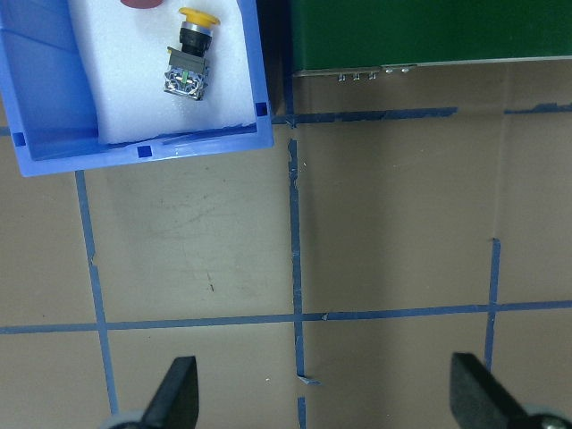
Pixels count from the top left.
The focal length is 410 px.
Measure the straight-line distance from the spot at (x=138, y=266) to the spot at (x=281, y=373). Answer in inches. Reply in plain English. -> Roughly 8.8 inches.
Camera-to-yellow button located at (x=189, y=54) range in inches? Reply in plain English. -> Roughly 15.3 inches from the viewpoint.
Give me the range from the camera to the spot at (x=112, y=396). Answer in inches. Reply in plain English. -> I'd estimate 20.9 inches.
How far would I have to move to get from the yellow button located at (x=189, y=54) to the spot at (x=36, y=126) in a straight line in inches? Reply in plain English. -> Looks like 5.8 inches.
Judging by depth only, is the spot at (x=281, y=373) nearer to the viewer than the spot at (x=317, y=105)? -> No
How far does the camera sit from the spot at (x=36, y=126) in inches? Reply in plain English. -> About 13.2 inches from the camera.
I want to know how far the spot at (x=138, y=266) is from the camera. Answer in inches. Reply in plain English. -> Roughly 19.4 inches.
